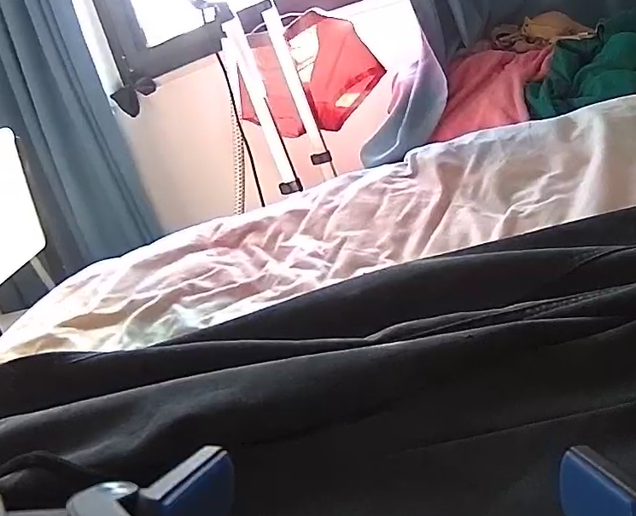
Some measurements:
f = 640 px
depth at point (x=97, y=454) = 0.383 metres
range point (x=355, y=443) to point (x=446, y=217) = 0.345 metres
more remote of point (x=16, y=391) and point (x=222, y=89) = point (x=222, y=89)
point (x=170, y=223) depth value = 2.049 metres
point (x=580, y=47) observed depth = 1.261 metres
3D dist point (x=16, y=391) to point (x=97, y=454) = 0.213 metres
